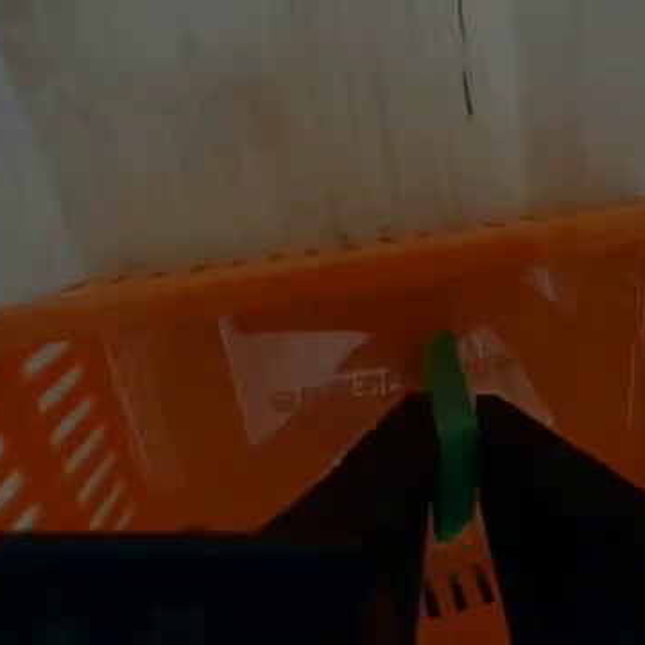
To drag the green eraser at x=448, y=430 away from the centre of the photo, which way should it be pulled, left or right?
Right.
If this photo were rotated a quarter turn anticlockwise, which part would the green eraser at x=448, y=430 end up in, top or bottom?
Top.
